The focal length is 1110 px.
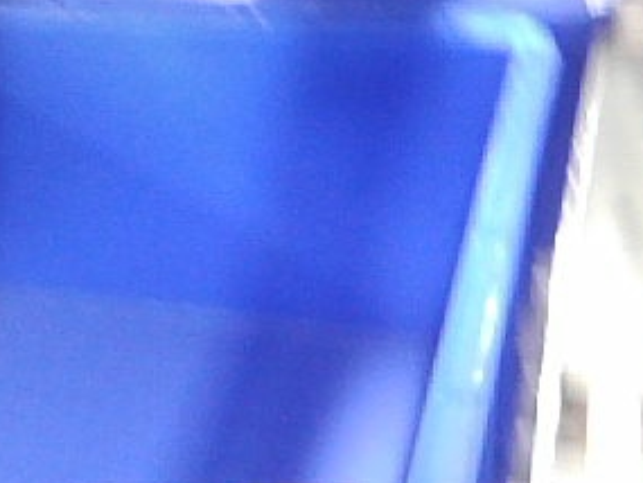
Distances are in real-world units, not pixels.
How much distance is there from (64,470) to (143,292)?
10.8 cm

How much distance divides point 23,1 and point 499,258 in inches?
11.10

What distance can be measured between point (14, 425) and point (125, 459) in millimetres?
56

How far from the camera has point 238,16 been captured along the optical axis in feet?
1.540

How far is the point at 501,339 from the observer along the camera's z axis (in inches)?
12.48

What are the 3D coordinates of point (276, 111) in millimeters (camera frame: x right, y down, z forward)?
(-19, -55, 469)

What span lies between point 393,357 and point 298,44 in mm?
153

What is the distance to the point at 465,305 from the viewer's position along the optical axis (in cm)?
31.5

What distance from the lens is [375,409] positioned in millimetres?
498

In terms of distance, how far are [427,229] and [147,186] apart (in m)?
0.128

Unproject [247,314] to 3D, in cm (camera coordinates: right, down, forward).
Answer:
(-3.6, 3.6, 54.1)

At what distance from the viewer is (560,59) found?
457mm

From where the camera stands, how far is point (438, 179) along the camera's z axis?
1.557 feet

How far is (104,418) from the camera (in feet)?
1.622

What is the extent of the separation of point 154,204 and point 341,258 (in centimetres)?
9.1

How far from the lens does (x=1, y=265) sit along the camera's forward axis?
0.535 metres

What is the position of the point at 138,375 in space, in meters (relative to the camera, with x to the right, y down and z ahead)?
(-0.087, 0.064, 0.519)

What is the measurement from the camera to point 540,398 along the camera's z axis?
0.469 meters
